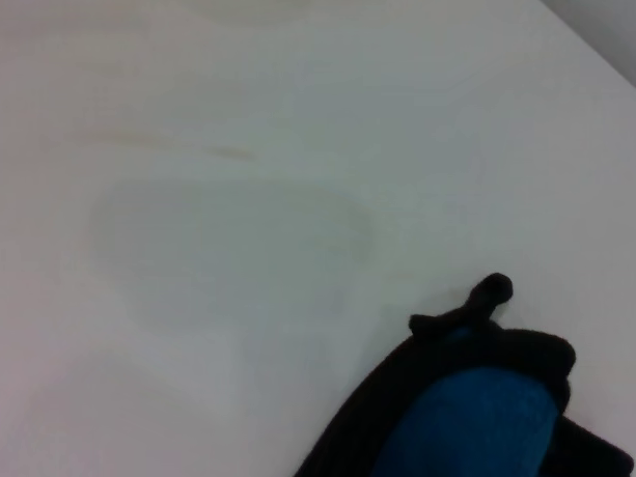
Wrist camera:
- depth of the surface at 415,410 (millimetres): 194
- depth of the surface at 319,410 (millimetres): 208
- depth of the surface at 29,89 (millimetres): 258
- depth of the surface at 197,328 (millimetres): 214
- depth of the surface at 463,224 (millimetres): 255
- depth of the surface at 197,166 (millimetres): 250
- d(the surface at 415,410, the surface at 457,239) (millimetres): 81
